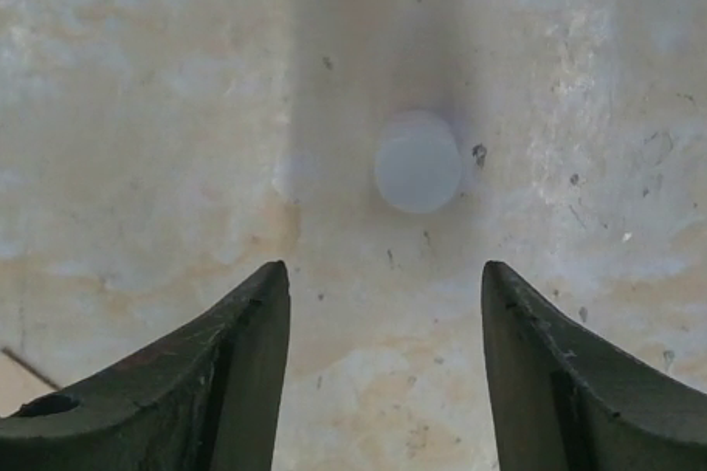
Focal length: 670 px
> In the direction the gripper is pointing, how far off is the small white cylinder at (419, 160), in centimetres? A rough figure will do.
Roughly 2 centimetres ahead of the tips.
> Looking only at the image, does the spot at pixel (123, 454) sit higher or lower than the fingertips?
In the image, the spot at pixel (123, 454) appears lower than the fingertips.
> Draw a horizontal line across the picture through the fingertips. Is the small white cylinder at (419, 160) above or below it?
In the picture, the small white cylinder at (419, 160) is above the fingertips.
